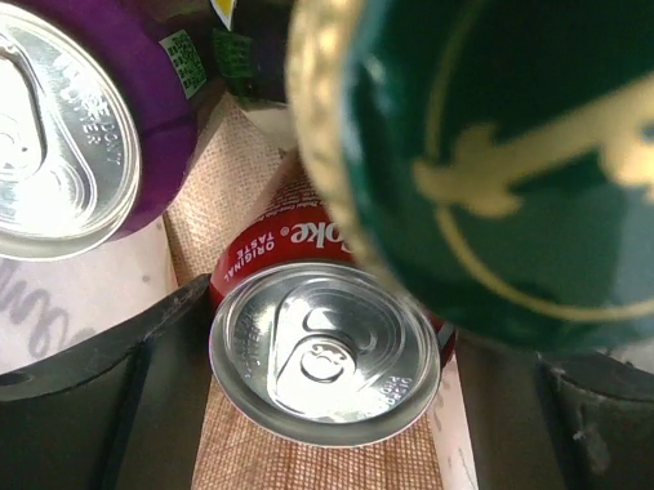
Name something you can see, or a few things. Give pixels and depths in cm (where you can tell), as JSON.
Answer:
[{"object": "red Coke can", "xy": [324, 357], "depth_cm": 11.5}, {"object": "burlap", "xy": [312, 480], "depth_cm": 17.2}, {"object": "green bottle", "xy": [543, 106]}]

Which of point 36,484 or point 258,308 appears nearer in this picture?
point 36,484

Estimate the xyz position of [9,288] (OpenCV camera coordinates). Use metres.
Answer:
(-0.100, 0.014, 0.162)

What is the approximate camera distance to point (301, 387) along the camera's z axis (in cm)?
12.1

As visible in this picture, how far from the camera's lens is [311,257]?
0.345ft

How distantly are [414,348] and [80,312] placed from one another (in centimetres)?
12.7

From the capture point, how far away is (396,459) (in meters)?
0.18

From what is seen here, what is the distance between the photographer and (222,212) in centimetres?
22.7

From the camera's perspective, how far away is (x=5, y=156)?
0.10 meters

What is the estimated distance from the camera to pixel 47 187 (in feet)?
0.34

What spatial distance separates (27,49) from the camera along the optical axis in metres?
0.09

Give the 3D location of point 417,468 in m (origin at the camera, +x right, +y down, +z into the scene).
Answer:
(0.032, 0.079, 0.179)

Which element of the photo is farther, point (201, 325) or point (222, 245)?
point (222, 245)

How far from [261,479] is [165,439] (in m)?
0.08

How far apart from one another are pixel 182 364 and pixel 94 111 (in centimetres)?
5.5

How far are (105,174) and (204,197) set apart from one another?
124 millimetres

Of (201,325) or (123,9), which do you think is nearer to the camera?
(123,9)

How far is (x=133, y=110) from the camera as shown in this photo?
0.10m
